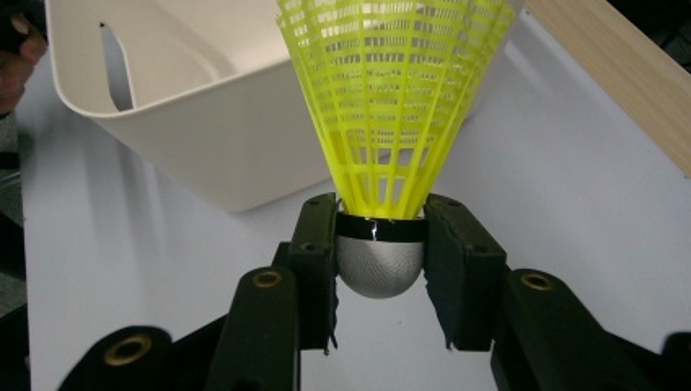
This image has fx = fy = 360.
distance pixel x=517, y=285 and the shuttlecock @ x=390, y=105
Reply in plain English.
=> The actual distance between pixel x=517, y=285 and the shuttlecock @ x=390, y=105 is close to 1.6 inches.
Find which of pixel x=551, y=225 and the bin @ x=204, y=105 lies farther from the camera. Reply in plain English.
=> Of pixel x=551, y=225 and the bin @ x=204, y=105, the one farther from the camera is pixel x=551, y=225.
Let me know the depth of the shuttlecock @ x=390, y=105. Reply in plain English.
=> Measured from the camera, the shuttlecock @ x=390, y=105 is 2.9 inches away.
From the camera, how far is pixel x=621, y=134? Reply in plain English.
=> The distance from the camera to pixel x=621, y=134 comes out to 11.3 inches.
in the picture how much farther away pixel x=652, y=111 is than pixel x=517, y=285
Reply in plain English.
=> Behind pixel x=517, y=285, at a greater camera distance, sits pixel x=652, y=111, by 10.0 inches.
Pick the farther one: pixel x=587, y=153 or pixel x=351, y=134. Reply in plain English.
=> Of pixel x=587, y=153 and pixel x=351, y=134, the more distant from the viewpoint is pixel x=587, y=153.
